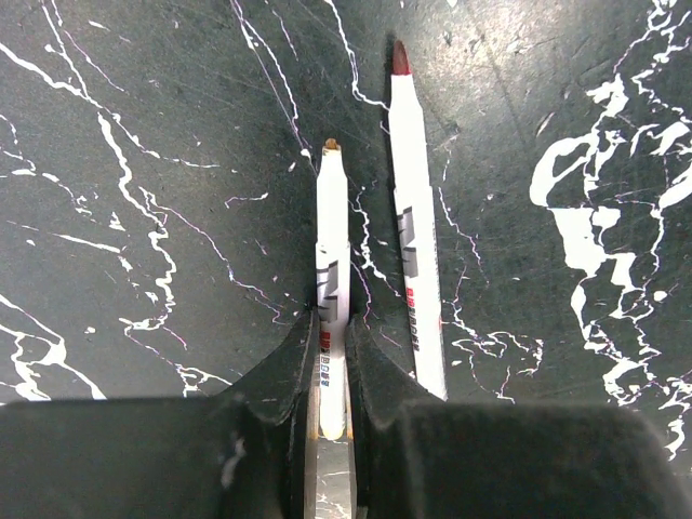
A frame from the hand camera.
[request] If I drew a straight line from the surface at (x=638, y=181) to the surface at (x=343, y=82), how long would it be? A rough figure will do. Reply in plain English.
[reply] Straight line: 8 centimetres.
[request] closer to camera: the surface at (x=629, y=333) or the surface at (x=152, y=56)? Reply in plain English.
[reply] The surface at (x=152, y=56), it seems.
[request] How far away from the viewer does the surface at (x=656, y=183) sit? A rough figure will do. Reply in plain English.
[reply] I'd say 12 centimetres.
